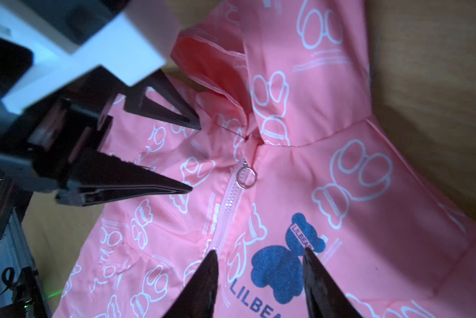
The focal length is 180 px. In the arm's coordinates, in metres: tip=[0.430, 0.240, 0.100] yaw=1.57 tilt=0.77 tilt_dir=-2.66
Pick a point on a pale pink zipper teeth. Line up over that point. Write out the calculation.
Pale pink zipper teeth: at (229, 203)
Spot straight below the gripper: (284, 236)
Error right in the picture ≈ -0.058 m
Error up in the picture ≈ 0.024 m
Picture right, in the arm's axes = (cos(yaw), sin(yaw)) = (cos(1.57), sin(1.57)) = (0.001, 1.000)
Picture up, in the arm's axes = (-sin(yaw), cos(yaw)) = (-1.000, 0.001)
Move = error right · picture right + error up · picture up = -0.058 · (0.001, 1.000) + 0.024 · (-1.000, 0.001) = (-0.024, -0.058) m
Goal = tip + move = (0.430, 0.240) + (-0.024, -0.058) = (0.406, 0.182) m
Distance to move = √((-0.024)² + (-0.058)²) = 0.063 m
Lined up already (within 0.02 m)? 0.063 ≥ 0.02, so no
